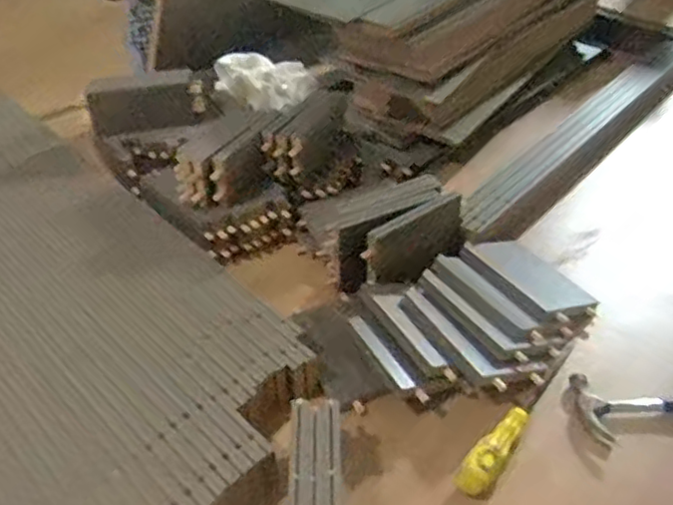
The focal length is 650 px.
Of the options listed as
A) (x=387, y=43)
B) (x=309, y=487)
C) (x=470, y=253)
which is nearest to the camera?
(x=309, y=487)

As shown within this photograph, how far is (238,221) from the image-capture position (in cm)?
88.9

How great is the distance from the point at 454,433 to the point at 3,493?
1.430 feet

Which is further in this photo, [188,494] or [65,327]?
[65,327]

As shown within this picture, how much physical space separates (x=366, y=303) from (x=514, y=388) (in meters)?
0.202

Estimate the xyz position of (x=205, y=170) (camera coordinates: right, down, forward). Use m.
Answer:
(-0.169, -0.107, 0.857)

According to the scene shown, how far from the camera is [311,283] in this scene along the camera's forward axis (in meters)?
0.898

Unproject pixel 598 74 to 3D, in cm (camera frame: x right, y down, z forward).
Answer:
(61.0, -41.5, 147.7)

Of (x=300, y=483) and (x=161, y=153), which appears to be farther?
(x=161, y=153)

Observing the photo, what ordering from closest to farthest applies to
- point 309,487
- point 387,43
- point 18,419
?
point 309,487
point 18,419
point 387,43

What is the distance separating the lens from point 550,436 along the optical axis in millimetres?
695

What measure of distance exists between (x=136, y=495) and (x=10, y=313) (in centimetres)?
30.0

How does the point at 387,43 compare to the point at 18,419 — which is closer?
the point at 18,419

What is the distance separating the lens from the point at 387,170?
40.10 inches

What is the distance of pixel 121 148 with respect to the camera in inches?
40.43

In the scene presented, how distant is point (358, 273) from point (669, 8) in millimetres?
1220

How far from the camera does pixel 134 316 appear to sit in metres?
0.758

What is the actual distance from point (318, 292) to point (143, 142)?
1.251 ft

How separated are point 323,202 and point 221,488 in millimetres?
480

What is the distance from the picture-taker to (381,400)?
2.349 ft

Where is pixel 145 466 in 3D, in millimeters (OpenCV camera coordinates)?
(-174, 195, 606)

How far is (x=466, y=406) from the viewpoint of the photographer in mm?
716

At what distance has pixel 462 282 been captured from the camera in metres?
0.801
